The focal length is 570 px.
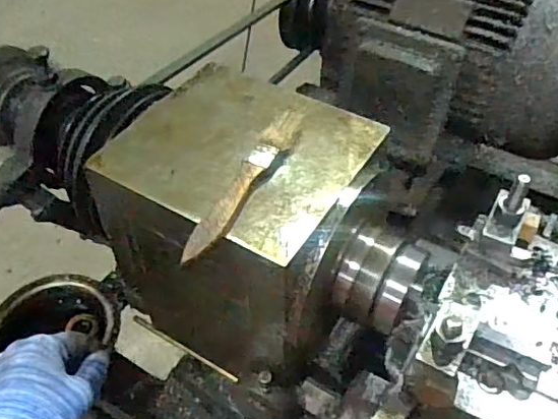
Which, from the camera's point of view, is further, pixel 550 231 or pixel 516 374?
pixel 550 231

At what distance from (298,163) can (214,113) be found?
0.088 meters

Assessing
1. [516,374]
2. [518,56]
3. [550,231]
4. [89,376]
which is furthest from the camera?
[518,56]

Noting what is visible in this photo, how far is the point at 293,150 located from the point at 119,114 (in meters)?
0.155

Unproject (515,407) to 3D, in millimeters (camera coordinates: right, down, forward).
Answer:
(162, 135, 395)

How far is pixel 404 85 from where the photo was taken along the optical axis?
0.588 meters

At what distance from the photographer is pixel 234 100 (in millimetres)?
462

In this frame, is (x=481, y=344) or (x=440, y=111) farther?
(x=440, y=111)

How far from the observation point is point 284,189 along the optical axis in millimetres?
393

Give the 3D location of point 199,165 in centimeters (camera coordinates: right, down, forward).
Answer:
(-5.8, -3.2, 41.9)

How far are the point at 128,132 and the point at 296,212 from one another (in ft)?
0.500

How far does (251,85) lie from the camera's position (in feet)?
1.560

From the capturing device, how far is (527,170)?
0.847 metres

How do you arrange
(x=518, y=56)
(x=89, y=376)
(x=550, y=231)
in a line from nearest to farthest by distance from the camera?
1. (x=89, y=376)
2. (x=550, y=231)
3. (x=518, y=56)

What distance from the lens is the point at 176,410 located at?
604 mm

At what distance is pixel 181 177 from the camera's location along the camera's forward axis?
0.410 metres

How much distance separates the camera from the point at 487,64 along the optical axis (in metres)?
0.596

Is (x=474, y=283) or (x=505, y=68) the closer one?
(x=474, y=283)

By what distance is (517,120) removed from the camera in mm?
614

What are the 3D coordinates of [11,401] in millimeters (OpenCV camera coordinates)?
(-189, 135, 405)

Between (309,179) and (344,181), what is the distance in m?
0.024

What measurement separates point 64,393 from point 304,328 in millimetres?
182
